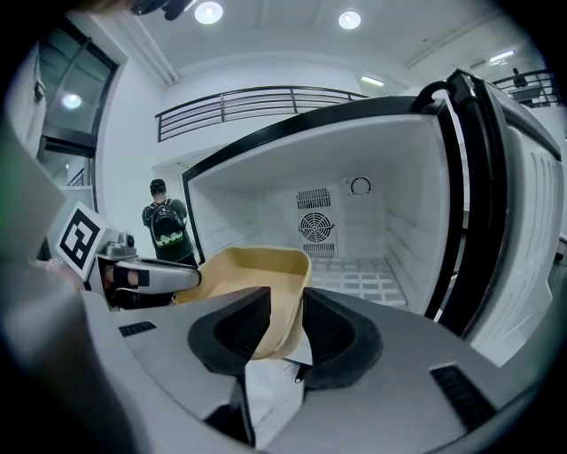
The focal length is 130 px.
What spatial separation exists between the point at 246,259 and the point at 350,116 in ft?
0.73

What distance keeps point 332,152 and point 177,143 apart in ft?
10.93

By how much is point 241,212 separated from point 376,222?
1.128ft

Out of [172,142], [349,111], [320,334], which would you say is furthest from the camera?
[172,142]

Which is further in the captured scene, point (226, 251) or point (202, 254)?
point (202, 254)

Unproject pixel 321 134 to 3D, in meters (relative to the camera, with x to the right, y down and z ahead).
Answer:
(0.037, -0.090, 0.118)

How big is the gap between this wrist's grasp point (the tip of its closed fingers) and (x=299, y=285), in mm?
53

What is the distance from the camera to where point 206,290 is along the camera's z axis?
167 mm

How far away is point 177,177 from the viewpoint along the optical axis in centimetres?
293.7

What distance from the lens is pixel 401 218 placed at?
179 millimetres

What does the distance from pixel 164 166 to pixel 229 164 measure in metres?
3.59

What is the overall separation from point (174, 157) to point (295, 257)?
3304 mm

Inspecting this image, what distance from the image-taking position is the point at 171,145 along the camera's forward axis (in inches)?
80.82

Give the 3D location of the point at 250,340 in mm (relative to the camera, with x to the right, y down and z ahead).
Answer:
(-24, 82, 74)

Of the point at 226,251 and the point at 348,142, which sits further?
the point at 226,251

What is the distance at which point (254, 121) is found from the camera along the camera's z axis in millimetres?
2215

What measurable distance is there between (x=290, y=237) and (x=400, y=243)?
0.913ft

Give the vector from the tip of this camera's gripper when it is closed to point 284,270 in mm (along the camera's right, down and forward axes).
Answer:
(8, 7, 61)

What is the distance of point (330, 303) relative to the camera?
7.3cm

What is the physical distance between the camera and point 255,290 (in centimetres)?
9.6

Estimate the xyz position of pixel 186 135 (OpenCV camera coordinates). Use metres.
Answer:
(-1.989, -1.795, 2.065)

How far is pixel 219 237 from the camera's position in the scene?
0.28 meters

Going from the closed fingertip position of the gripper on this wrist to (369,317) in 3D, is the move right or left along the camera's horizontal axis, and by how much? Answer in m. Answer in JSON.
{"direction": "right", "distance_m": 0.050}

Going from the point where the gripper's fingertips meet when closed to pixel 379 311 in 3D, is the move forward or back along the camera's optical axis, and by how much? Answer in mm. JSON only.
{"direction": "back", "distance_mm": 52}

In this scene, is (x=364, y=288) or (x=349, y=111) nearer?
(x=349, y=111)

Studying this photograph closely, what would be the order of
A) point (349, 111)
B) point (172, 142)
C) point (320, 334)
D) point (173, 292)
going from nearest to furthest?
point (320, 334) < point (349, 111) < point (173, 292) < point (172, 142)

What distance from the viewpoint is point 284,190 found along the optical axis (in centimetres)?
36.7
